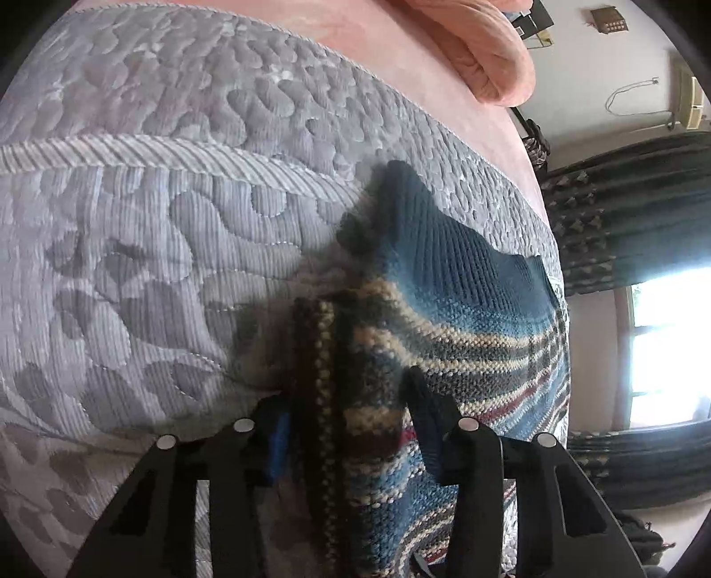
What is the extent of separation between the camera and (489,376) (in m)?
0.16

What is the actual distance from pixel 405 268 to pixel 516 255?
0.23 meters

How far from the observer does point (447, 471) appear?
0.06 metres

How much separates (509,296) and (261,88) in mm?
239

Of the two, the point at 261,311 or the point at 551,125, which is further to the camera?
the point at 551,125

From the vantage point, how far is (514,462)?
0.198ft

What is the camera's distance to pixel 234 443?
0.215ft

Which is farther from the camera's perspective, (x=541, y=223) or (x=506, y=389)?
(x=541, y=223)

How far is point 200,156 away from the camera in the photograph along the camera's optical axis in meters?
0.09

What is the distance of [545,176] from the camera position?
6.445 feet

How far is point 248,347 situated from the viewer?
0.313 ft

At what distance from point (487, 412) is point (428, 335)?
83mm

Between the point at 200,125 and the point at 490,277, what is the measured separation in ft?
0.70

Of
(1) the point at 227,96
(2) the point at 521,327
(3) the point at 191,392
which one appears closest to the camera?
(3) the point at 191,392

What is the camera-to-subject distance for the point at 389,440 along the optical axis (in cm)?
9.1

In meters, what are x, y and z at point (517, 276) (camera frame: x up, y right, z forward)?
(0.027, 0.172, 0.255)

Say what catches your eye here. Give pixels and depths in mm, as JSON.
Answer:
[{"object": "striped knit", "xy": [467, 311], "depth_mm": 158}, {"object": "quilted bed cover", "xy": [156, 245], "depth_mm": 78}]

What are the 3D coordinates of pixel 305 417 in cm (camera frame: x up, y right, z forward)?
(-4.2, -1.9, 9.3)
